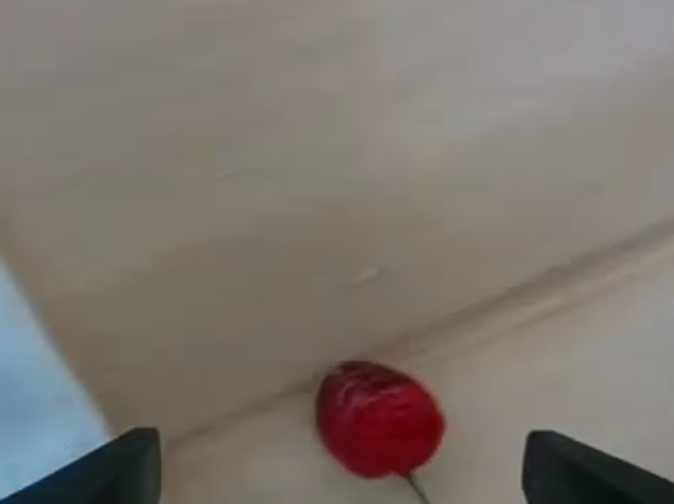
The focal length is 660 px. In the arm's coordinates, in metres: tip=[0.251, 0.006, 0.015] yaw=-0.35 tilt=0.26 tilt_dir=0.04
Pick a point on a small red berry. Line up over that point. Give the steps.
Small red berry: pixel (380, 418)
Where the gripper would land: (335, 442)
Offset right in the picture ≈ 0.008 m
Offset up in the picture ≈ 0.005 m
Picture right, in the arm's axes = (cos(yaw), sin(yaw)) = (cos(-0.35), sin(-0.35)) = (0.939, -0.343)
Picture up, in the arm's axes = (-sin(yaw), cos(yaw)) = (0.343, 0.939)
Move = offset right × picture right + offset up × picture up = 0.008 × (0.939, -0.343) + 0.005 × (0.343, 0.939) = (0.009, 0.002) m
New position = tip + move = (0.251, 0.006) + (0.009, 0.002) = (0.260, 0.008) m
Length of the move = √(0.009² + 0.002²) = 0.009 m
Lined up already (within 0.02 m)? 0.009 < 0.02, so yes
